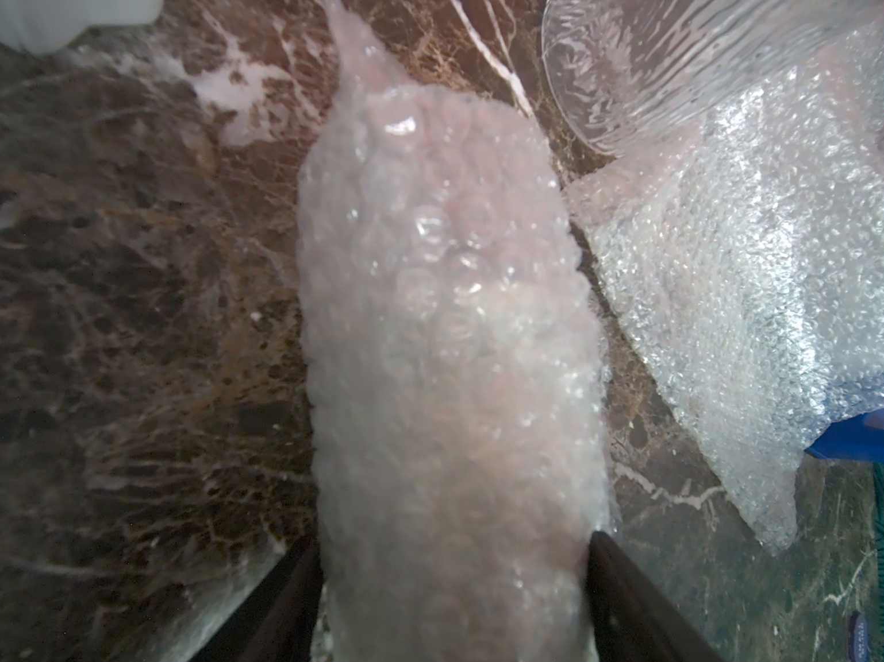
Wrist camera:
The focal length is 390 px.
[INFO] the bubble wrap roll at (x=454, y=333) depth: 7.5 centimeters
[INFO] gripper-frame in-plane end effector move to the bubble wrap roll at (x=454, y=333): 0.1 centimeters right / 5.4 centimeters up
